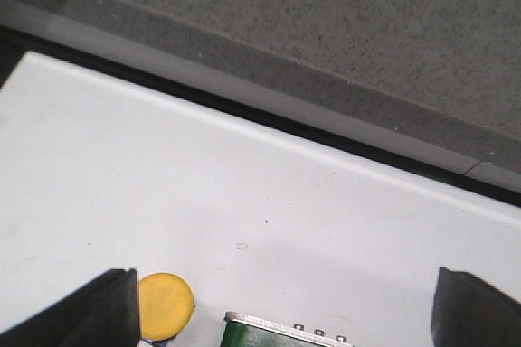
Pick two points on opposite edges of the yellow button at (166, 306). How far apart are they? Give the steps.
True span ≈ 3.8 cm
Endpoints: (165, 273), (168, 338)
Span in the image = √((168 − 165)² + (338 − 273)²) = 65 px
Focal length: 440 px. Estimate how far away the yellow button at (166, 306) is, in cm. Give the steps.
Distance from the camera = focal length × true span ÷ span in the image = 440 × 3.8 ÷ 65 = 25.7 cm
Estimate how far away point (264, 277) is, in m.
0.349
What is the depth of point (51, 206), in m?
0.342
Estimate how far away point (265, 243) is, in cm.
36.2
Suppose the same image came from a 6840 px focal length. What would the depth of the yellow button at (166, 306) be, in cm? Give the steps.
Distance from the camera = focal length × true span ÷ span in the image = 6840 × 3.8 ÷ 65 = 399.9 cm
